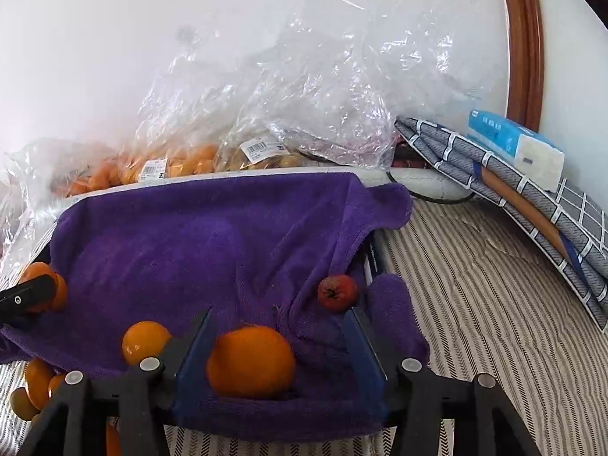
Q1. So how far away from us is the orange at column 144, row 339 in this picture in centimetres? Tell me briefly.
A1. Roughly 13.1 centimeters.

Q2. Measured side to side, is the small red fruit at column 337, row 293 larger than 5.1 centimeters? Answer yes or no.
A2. no

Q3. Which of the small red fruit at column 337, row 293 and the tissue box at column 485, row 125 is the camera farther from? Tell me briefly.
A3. The tissue box is farther.

